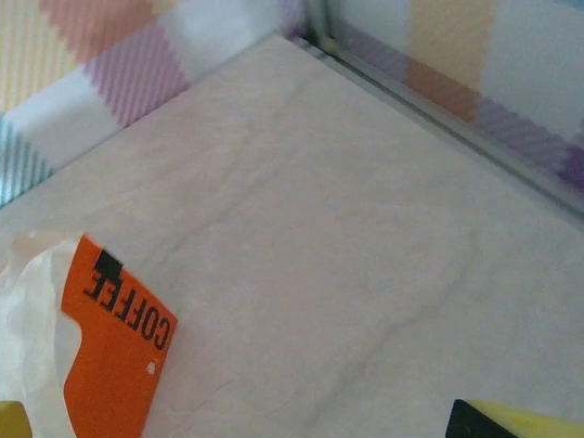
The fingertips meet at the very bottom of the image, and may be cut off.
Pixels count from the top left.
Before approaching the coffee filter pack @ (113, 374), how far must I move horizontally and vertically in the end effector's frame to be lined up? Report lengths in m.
The gripper should go 0.071 metres left and 0.096 metres down.

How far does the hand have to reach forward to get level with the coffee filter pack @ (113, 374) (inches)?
Approximately 4.9 inches.

